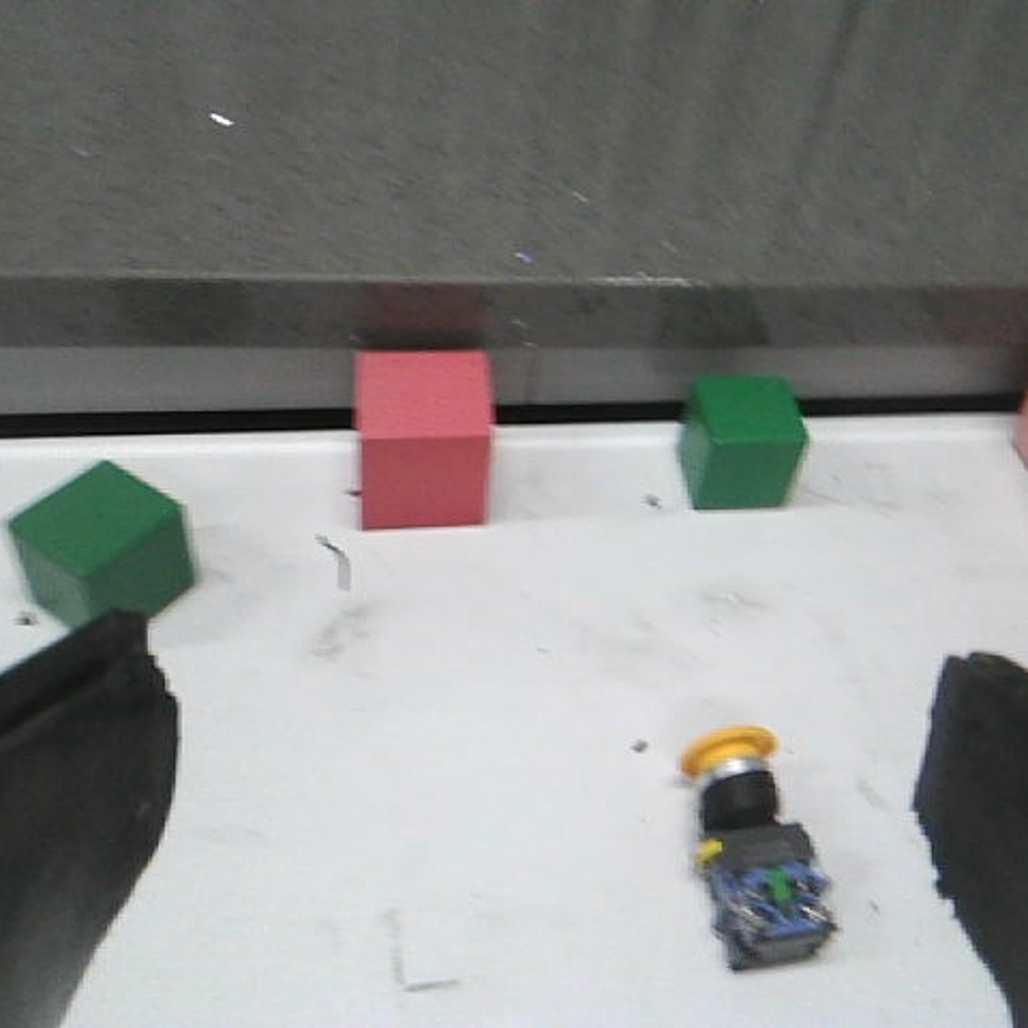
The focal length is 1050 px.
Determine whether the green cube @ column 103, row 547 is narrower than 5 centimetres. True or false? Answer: false
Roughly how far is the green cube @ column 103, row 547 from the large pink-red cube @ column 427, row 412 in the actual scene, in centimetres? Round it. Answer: 14
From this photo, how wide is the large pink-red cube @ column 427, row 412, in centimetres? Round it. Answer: 6
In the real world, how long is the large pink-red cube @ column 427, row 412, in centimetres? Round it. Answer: 8
